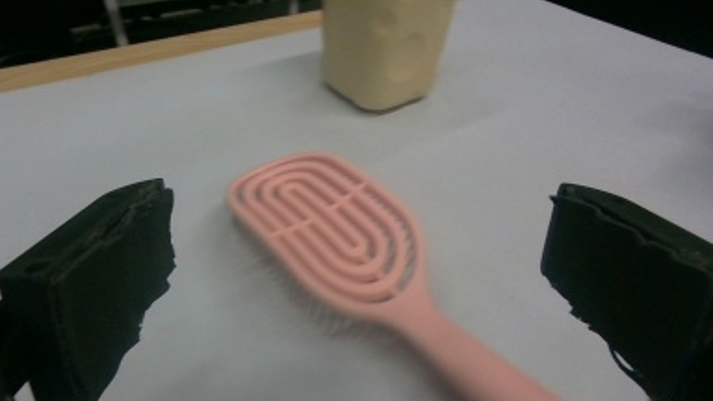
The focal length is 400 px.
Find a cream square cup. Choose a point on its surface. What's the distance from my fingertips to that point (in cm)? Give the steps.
Where the fingertips would meet: at (353, 210), depth ≈ 11.4 cm
Cream square cup: at (388, 32), depth ≈ 28.8 cm
Forward = object depth - fingertip depth = 28.8 - 11.4 = 17.4 cm
Right of the fingertips ≈ 4.0 cm
Down from the fingertips ≈ -11.6 cm
Straight-line distance = √(forward² + right² + down²) = √(17.4² + 4.0² + (-11.6)²) = 21.3 cm
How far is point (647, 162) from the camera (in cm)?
30.7
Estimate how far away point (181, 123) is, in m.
0.322
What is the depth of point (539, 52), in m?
0.444
